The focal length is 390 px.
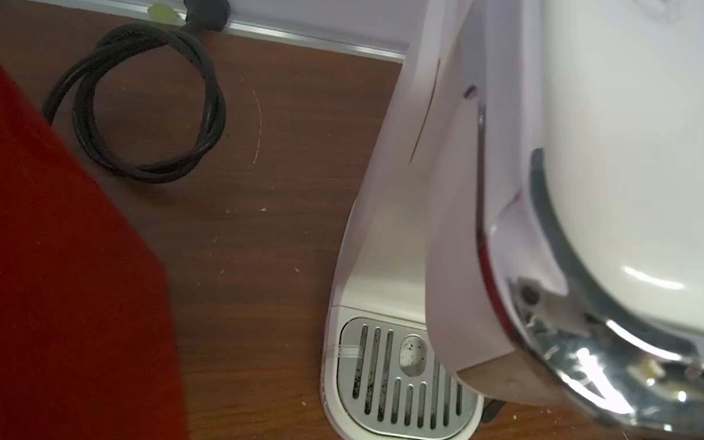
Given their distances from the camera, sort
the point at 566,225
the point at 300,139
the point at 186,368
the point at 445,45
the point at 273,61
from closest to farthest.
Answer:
1. the point at 566,225
2. the point at 445,45
3. the point at 186,368
4. the point at 300,139
5. the point at 273,61

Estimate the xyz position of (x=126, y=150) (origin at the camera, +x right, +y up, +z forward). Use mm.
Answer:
(-158, 44, 322)

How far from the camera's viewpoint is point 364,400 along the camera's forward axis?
240 millimetres

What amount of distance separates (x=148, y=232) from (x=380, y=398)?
0.19 meters

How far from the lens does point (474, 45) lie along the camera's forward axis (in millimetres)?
107

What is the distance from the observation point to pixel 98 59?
0.31 metres

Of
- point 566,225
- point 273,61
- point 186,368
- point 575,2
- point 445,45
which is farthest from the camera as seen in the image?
point 273,61

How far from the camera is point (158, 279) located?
26.7 cm

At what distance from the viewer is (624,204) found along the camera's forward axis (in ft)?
0.24

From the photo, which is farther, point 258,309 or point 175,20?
point 175,20

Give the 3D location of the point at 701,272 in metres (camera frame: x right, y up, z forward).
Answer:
(0.071, -0.010, 0.068)

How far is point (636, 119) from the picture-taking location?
0.267 ft

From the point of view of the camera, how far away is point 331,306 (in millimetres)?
265

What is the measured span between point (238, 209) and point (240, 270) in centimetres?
4.7

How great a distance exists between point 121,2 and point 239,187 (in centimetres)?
19.6

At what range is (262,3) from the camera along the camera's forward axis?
0.42 metres

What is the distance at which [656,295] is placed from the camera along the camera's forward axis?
0.07 metres

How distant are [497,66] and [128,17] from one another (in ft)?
1.24

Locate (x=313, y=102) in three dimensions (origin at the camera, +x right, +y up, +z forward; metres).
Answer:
(-0.030, 0.097, 0.379)

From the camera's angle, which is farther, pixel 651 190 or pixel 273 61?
pixel 273 61

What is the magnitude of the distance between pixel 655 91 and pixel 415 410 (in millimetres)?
215

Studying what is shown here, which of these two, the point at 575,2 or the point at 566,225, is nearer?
the point at 566,225

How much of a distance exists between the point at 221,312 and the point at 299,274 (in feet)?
0.19
